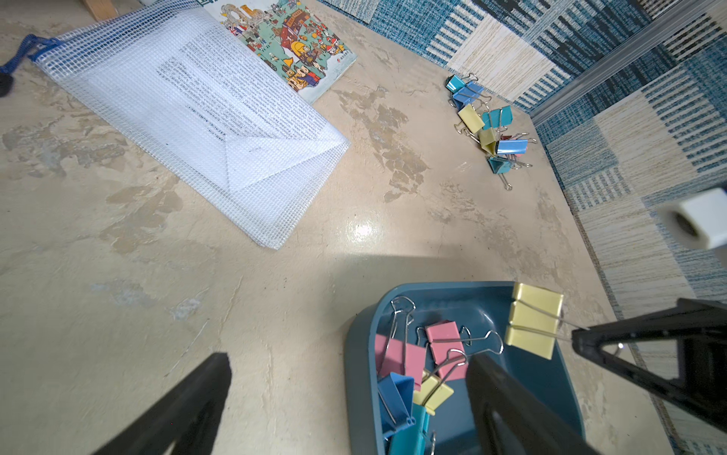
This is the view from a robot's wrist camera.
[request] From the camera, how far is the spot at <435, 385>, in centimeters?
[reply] 23.7 cm.
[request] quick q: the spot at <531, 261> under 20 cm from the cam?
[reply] No.
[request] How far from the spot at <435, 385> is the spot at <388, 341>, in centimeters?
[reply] 6.4 cm.
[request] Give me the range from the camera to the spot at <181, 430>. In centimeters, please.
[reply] 6.9 cm.
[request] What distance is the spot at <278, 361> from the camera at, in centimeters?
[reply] 20.5 cm.
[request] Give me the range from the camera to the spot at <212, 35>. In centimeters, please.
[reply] 26.7 cm.
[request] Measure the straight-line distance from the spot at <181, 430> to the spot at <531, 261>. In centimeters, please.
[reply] 51.2 cm.
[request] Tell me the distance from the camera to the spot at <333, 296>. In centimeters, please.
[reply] 24.6 cm.
